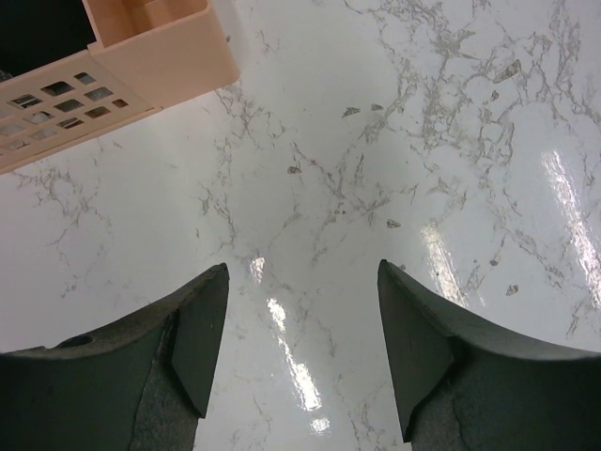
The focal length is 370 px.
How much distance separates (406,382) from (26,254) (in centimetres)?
29.9

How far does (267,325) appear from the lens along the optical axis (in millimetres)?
278

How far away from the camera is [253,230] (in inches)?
11.01

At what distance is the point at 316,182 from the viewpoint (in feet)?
0.920

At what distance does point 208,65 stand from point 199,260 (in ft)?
0.457

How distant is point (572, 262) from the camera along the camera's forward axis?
279mm

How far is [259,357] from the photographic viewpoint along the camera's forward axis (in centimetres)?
27.7

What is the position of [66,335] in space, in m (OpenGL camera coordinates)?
(-0.183, -0.083, -0.278)

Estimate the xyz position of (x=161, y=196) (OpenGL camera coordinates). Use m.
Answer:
(-0.111, 0.023, -0.280)

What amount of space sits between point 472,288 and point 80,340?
0.880ft

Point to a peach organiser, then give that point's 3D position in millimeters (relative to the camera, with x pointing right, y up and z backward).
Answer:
[151, 56], at (-91, 100, -214)

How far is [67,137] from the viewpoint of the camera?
26.9 cm

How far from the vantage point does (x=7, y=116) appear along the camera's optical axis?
219 millimetres

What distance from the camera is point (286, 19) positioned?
0.284 m

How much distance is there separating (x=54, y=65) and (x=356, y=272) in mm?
227

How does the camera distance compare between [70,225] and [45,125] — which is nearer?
[45,125]

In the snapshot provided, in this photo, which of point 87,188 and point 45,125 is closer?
point 45,125
